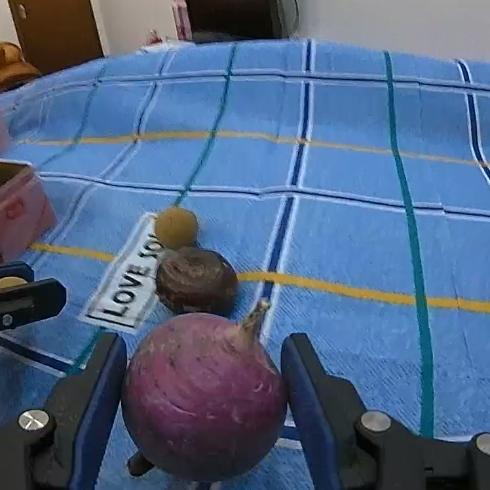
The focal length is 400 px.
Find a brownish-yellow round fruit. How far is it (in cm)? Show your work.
Pixel: (176, 226)
Endpoints: (154, 227), (198, 227)
Apparent span = 198 - 154 = 44 px
Real span ~ 2.6 cm
Depth = focal length * real span / apparent span = 400 * 2.6 / 44 = 23.6 cm
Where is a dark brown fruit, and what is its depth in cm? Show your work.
Pixel: (194, 280)
Endpoints: (156, 279), (237, 282)
Apparent span = sqrt((237 - 156)**2 + (282 - 279)**2) = 81 px
Real span ~ 3.8 cm
Depth = focal length * real span / apparent span = 400 * 3.8 / 81 = 18.8 cm
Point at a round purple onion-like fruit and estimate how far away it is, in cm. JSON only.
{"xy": [205, 398], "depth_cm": 9.3}
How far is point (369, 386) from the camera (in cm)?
14.7
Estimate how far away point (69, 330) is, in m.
0.201
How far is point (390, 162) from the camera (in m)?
0.280
